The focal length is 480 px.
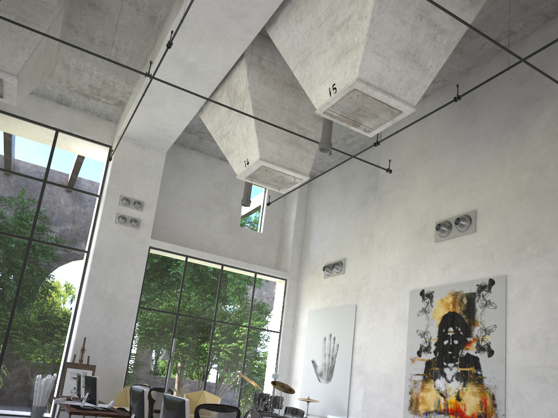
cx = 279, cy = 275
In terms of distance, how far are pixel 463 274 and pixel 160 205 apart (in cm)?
921

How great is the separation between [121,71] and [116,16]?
192 centimetres

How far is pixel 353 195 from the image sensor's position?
46.2 ft

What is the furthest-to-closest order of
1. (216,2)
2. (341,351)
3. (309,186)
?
(309,186)
(341,351)
(216,2)

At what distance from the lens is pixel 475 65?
1016 cm

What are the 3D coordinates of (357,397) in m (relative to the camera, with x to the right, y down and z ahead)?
(1.96, 3.07, 12.01)

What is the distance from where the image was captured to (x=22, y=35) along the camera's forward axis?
7882 mm

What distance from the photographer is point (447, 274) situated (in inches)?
381

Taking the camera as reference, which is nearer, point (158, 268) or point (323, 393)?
point (323, 393)

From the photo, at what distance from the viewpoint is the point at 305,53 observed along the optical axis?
8040 millimetres

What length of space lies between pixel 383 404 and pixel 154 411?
4867 millimetres

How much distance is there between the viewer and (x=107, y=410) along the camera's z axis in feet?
27.5

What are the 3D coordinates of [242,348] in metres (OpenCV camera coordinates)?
(-2.56, 5.09, 33.30)

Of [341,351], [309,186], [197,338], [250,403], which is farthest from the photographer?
[250,403]

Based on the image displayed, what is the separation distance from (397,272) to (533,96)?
4.37 metres

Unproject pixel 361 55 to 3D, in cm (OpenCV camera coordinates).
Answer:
(119, -317, 689)

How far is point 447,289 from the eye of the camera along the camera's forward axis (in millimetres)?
9567

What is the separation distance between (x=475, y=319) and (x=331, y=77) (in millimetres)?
5000

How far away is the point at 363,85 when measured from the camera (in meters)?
7.07

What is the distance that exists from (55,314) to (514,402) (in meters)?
22.9

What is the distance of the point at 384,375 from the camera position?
10.6 m

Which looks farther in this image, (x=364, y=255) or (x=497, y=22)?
(x=364, y=255)

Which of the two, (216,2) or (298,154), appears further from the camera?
(298,154)
